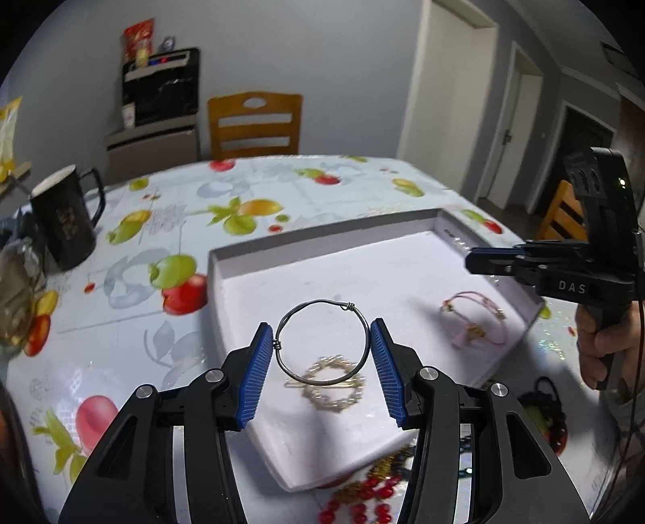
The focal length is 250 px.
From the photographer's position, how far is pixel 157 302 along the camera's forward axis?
0.190 metres

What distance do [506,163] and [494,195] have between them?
499 mm

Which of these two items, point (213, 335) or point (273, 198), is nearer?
point (213, 335)

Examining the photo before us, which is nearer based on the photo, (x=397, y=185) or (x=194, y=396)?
(x=194, y=396)

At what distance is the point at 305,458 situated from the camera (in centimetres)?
11.4

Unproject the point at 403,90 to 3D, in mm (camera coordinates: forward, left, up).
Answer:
(1241, -517, 1138)

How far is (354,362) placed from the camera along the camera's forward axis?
171mm

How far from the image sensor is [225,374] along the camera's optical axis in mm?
76

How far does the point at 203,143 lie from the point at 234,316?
121.5 centimetres

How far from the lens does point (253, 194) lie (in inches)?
14.16

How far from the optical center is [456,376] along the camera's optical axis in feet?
0.536

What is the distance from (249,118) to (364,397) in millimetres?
1150

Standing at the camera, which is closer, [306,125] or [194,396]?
[194,396]

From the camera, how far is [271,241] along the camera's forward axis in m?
0.221

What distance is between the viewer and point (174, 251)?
0.244 meters

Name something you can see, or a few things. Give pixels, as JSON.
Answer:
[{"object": "wire bangle", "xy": [323, 343]}]

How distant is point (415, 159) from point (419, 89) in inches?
22.48

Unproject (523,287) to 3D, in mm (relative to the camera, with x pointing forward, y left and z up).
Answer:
(213, -227, -23)
